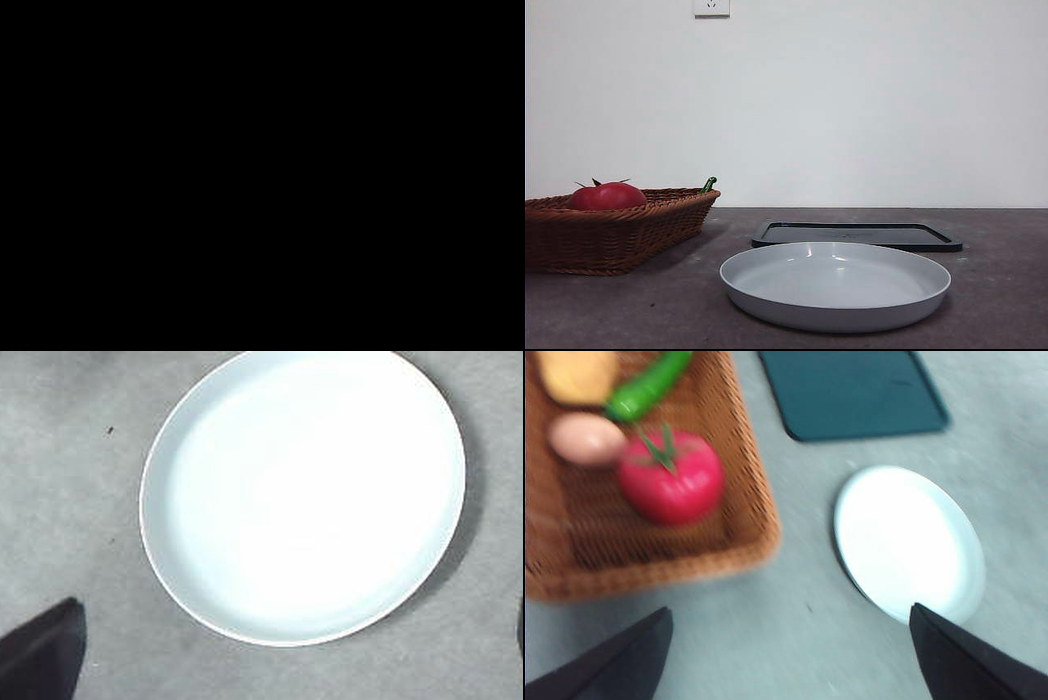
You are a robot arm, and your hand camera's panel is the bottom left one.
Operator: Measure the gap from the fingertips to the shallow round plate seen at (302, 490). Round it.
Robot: 28 centimeters.
